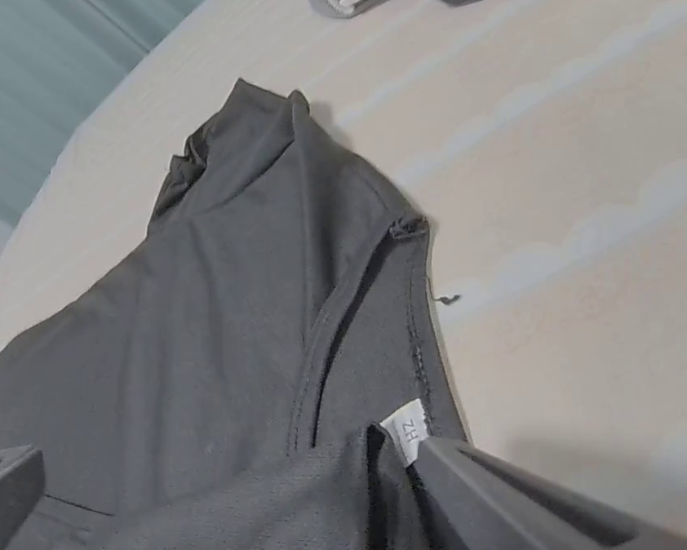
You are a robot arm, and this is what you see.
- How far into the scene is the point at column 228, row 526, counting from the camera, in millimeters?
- The point at column 228, row 526 lies at roughly 155 millimeters from the camera.
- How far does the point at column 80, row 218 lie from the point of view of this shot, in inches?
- From the viewpoint of this photo, the point at column 80, row 218 is 22.2 inches away.
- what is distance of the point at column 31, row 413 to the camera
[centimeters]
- Looking through the camera, the point at column 31, row 413 is about 30.6 centimeters away.
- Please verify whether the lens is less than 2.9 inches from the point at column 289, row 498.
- nope
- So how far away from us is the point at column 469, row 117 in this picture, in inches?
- The point at column 469, row 117 is at a depth of 7.9 inches.
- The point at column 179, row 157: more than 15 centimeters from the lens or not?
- yep
